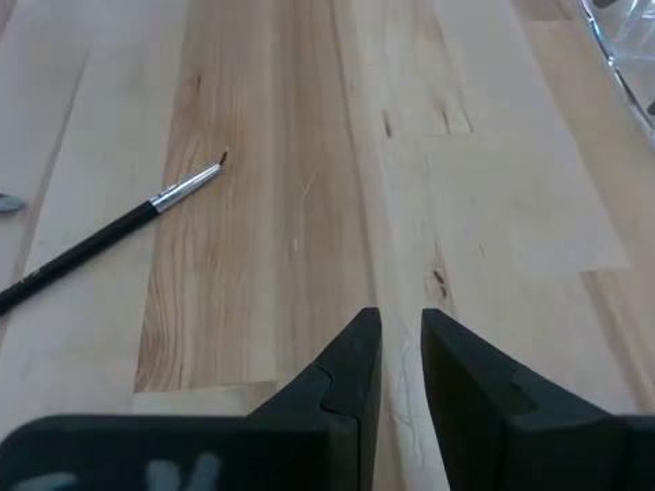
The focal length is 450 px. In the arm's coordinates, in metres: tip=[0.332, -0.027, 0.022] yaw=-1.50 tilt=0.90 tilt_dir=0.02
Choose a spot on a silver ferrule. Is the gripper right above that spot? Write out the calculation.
Silver ferrule: at (182, 189)
Going straight down, the gripper lands at: (383, 368)
Offset right in the image ~ -0.076 m
Offset up in the image ~ 0.068 m
Image right, in the arm's axes = (cos(yaw), sin(yaw)) = (cos(-1.50), sin(-1.50)) = (0.071, -0.997)
Image up, in the arm's axes = (-sin(yaw), cos(yaw)) = (0.997, 0.071)
Move = offset right * image right + offset up * image up = -0.076 * (0.071, -0.997) + 0.068 * (0.997, 0.071) = (0.062, 0.081) m
Goal = tip + move = (0.332, -0.027) + (0.062, 0.081) = (0.394, 0.054) m
Distance to move = sqrt(0.062**2 + 0.081**2) = 0.102 m
Lined up (within 0.02 m)? 0.102 >= 0.02, so no
